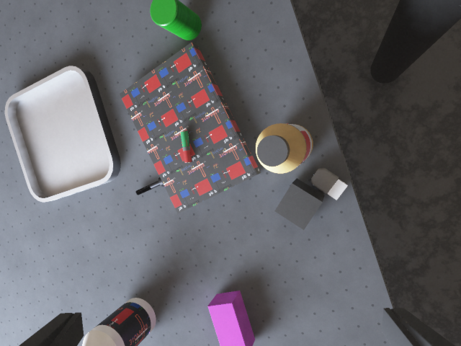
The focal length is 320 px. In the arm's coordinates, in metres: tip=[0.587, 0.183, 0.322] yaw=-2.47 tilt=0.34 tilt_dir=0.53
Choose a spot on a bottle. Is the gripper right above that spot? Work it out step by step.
Bottle: at (282, 148)
Where the gripper would land: (313, 180)
Error right in the picture ≈ -0.018 m
Error up in the picture ≈ 0.049 m
Picture right, in the arm's axes = (cos(yaw), sin(yaw)) = (cos(-2.47), sin(-2.47)) = (-0.783, -0.622)
Picture up, in the arm's axes = (-sin(yaw), cos(yaw)) = (0.622, -0.783)
Move = error right × picture right + error up × picture up = -0.018 × (-0.783, -0.622) + 0.049 × (0.622, -0.783) = (0.045, -0.027) m
New position = tip + move = (0.587, 0.183) + (0.045, -0.027) = (0.632, 0.156) m
Length of the move = √(0.045² + (-0.027)²) = 0.052 m
Lined up (within 0.02 m)? 0.052 ≥ 0.02, so no
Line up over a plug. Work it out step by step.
Plug: at (328, 183)
Where the gripper would land: (313, 180)
Error right in the picture ≈ 0.019 m
Error up in the picture ≈ -0.002 m
Picture right, in the arm's axes = (cos(yaw), sin(yaw)) = (cos(-2.47), sin(-2.47)) = (-0.783, -0.622)
Picture up, in the arm's axes = (-sin(yaw), cos(yaw)) = (0.622, -0.783)
Move = error right × picture right + error up × picture up = 0.019 × (-0.783, -0.622) + (-0.002) × (0.622, -0.783) = (-0.016, -0.010) m
New position = tip + move = (0.587, 0.183) + (-0.016, -0.010) = (0.571, 0.173) m
Length of the move = √((-0.016)² + (-0.010)²) = 0.019 m
Lined up before the move (within 0.02 m)? 0.019 < 0.02, so yes
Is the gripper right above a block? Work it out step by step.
Block: at (300, 203)
Where the gripper would land: (313, 180)
Error right in the picture ≈ -0.013 m
Error up in the picture ≈ -0.024 m
Picture right, in the arm's axes = (cos(yaw), sin(yaw)) = (cos(-2.47), sin(-2.47)) = (-0.783, -0.622)
Picture up, in the arm's axes = (-sin(yaw), cos(yaw)) = (0.622, -0.783)
Move = error right × picture right + error up × picture up = -0.013 × (-0.783, -0.622) + (-0.024) × (0.622, -0.783) = (-0.005, 0.027) m
New position = tip + move = (0.587, 0.183) + (-0.005, 0.027) = (0.582, 0.210) m
Length of the move = √((-0.005)² + 0.027²) = 0.027 m
Lined up (within 0.02 m)? 0.027 ≥ 0.02, so no
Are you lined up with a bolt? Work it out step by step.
Bolt: at (150, 187)
Where the gripper would land: (313, 180)
Error right in the picture ≈ -0.247 m
Error up in the picture ≈ -0.020 m
Picture right, in the arm's axes = (cos(yaw), sin(yaw)) = (cos(-2.47), sin(-2.47)) = (-0.783, -0.622)
Picture up, in the arm's axes = (-sin(yaw), cos(yaw)) = (0.622, -0.783)
Move = error right × picture right + error up × picture up = -0.247 × (-0.783, -0.622) + (-0.020) × (0.622, -0.783) = (0.181, 0.169) m
New position = tip + move = (0.587, 0.183) + (0.181, 0.169) = (0.768, 0.352) m
Length of the move = √(0.181² + 0.169²) = 0.248 m
Lined up (within 0.02 m)? 0.248 ≥ 0.02, so no
